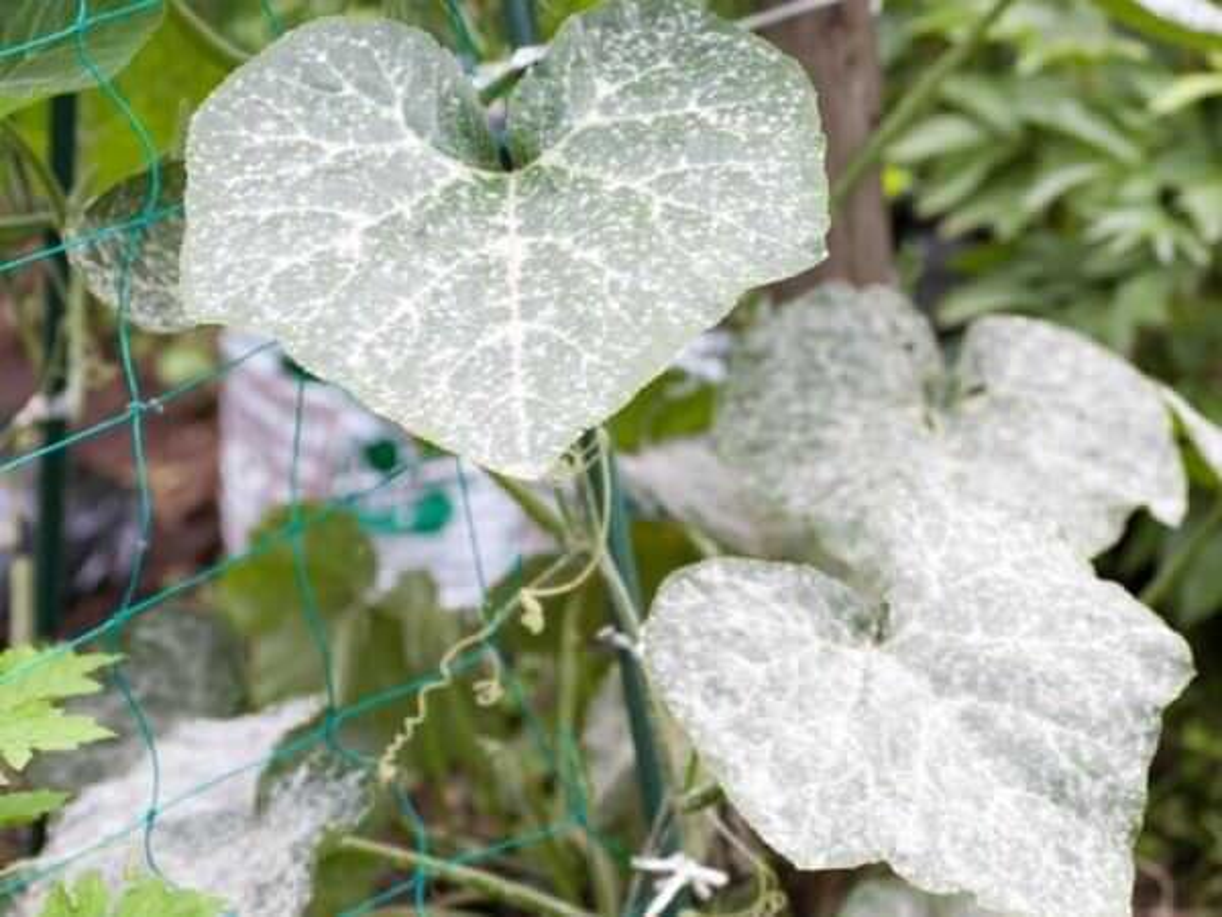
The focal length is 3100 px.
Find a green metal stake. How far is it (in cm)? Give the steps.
Position in the image: (56, 390)
Opposite edges: (47, 638), (64, 96)
Size in the image = √((64 − 47)² + (638 − 96)²) = 542 px
Actual size ≈ 26.8 cm
Distance = focal length × actual size ÷ size in the image = 3100 × 26.8 ÷ 542 = 153.3 cm
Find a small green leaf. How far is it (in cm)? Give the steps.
Position in the image: (135, 247)
Opposite edges: (133, 178), (141, 327)
Size in the image = √((141 − 133)² + (327 − 178)²) = 149 px
Actual size ≈ 6.1 cm
Distance = focal length × actual size ÷ size in the image = 3100 × 6.1 ÷ 149 = 126.9 cm
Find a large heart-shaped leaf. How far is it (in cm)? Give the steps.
Position in the image: (943, 420)
Opposite edges: (728, 388), (1176, 449)
Size in the image = √((1176 − 728)² + (449 − 388)²) = 452 px
Actual size ≈ 21.0 cm
Distance = focal length × actual size ÷ size in the image = 3100 × 21.0 ÷ 452 = 144.0 cm
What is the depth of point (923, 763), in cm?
119.3
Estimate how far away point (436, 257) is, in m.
1.136
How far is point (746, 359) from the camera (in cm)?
145.6
